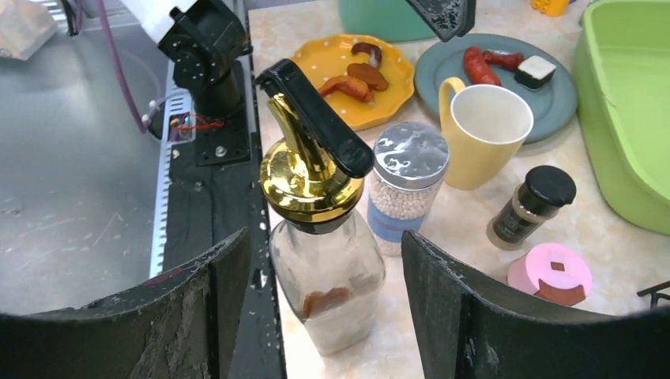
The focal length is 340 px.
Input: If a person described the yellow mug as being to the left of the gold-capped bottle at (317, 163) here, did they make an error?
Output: yes
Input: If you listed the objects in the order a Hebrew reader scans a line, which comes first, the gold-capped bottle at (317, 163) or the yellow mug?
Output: the yellow mug
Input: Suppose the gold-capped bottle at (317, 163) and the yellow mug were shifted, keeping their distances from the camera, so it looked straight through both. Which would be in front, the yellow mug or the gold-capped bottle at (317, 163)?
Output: the gold-capped bottle
